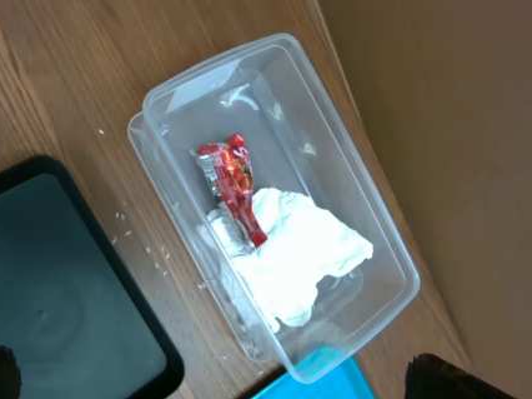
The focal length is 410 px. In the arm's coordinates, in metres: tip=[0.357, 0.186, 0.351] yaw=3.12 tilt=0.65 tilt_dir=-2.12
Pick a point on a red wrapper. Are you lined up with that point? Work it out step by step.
Red wrapper: at (222, 156)
Where the gripper would land if lowered straight down: (92, 287)
Gap right in the image: about 0.138 m
Gap up in the image: about 0.149 m
Image right, in the arm's axes = (cos(yaw), sin(yaw)) = (cos(3.12), sin(3.12)) = (-1.000, 0.022)
Image up, in the arm's axes = (-sin(yaw), cos(yaw)) = (-0.022, -1.000)
Move = gap right * image right + gap up * image up = 0.138 * (-1.000, 0.022) + 0.149 * (-0.022, -1.000) = (-0.141, -0.146) m
Target = tip + move = (0.357, 0.186) + (-0.141, -0.146) = (0.216, 0.040) m
Distance to move = sqrt((-0.141)^2 + (-0.146)^2) = 0.203 m
Lined up (within 0.02 m)? 0.203 >= 0.02, so no
